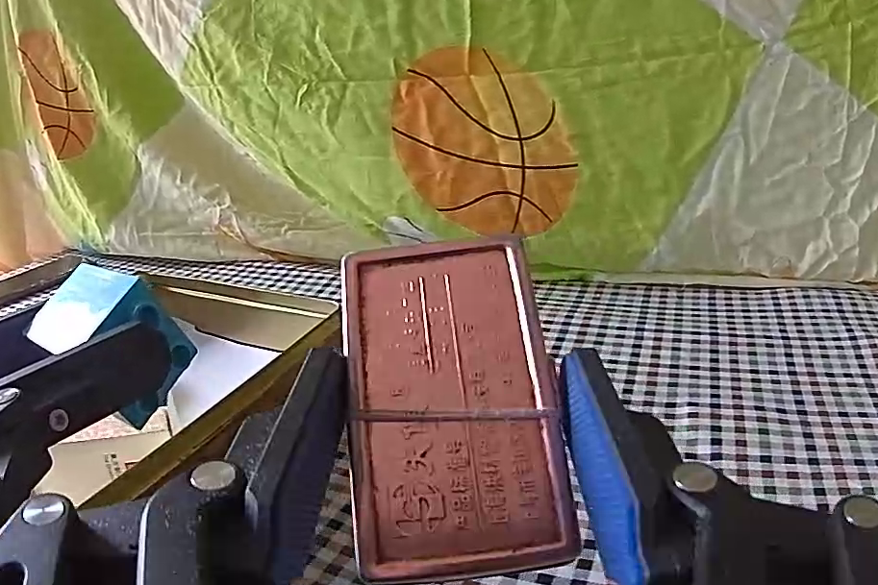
1. Measured side to side, is the copper-coloured flat case larger than 2.1 centimetres? Return a boolean.
true
2. please estimate depth for the copper-coloured flat case
Maybe 10.9 centimetres.
